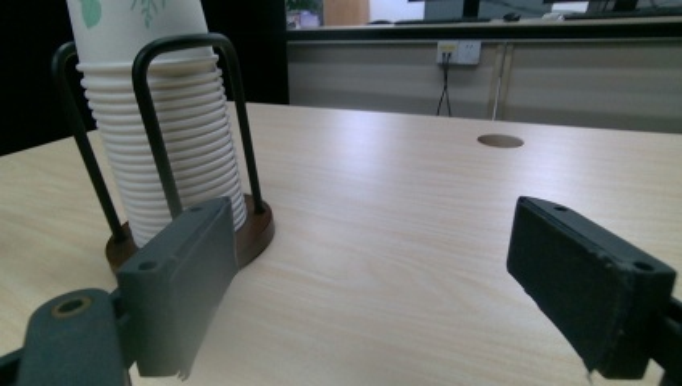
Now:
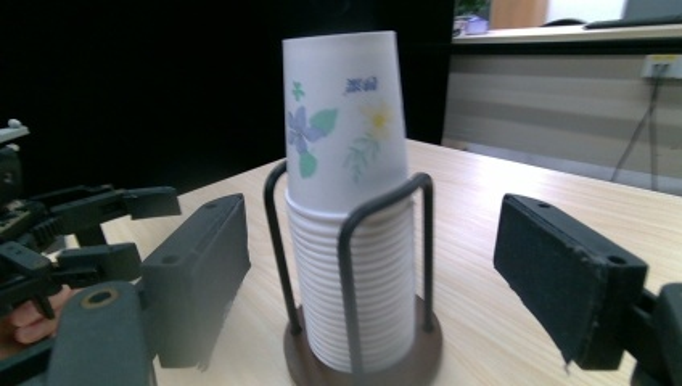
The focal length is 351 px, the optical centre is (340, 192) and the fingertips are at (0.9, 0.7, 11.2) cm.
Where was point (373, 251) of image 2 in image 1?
[181, 107]
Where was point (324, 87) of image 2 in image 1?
out of view
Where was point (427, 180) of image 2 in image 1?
[227, 44]
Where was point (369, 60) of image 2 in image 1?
out of view
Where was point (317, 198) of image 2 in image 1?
[107, 48]
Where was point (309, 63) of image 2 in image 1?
out of view
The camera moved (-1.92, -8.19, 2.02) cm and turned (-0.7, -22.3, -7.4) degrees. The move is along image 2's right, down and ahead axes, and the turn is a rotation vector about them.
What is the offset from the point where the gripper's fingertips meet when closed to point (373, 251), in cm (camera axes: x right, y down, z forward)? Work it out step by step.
Same point in image 1: (181, 107)
Lens distortion: small
Corrected for the turn = (181, 107) rotated by (0.7, 22.3, 7.4) degrees = (338, 100)
Disparity in y = 100 − 251 = -151 px
Pixels from centre = 100 − 192 = -92 px
Depth = (focal length × move down − pixels from centre × move ahead) / disparity = (351 × (-8.19) − (-92) × 2.02) / (-151) = (-2874.69 − (-185.84)) / (-151) = -2688.85 / (-151) = 17.8 cm
Right of the camera = (x − centre x) × depth / focal length = (373 − 340) × 17.8 / 351 = 1.7 cm
Down from the camera = (y − centre y) × depth / focal length = (251 − 192) × 17.8 / 351 = 3.0 cm
Offset = (right, down, depth) − fingertips = (1.7, 3.0, 17.8) − (0.9, 0.7, 11.2) = (0.8, 2.3, 6.6) cm
Between the fingers? no
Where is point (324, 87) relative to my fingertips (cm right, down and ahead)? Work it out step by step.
Same point in image 1: out of view, so can't triangulate
Estimated depth ≈ 15.1 cm
Right of the camera = (x − centre x) × depth / focal length = (324 − 340) × 15.1 / 351 = -0.7 cm
Down from the camera = (y − centre y) × depth / focal length = (87 − 192) × 15.1 / 351 = -4.5 cm
Offset = (right, down, depth) − fingertips = (-0.7, -4.5, 15.1) − (0.9, 0.7, 11.2) = (-1.6, -5.2, 3.9) cm
Between the fingers? no
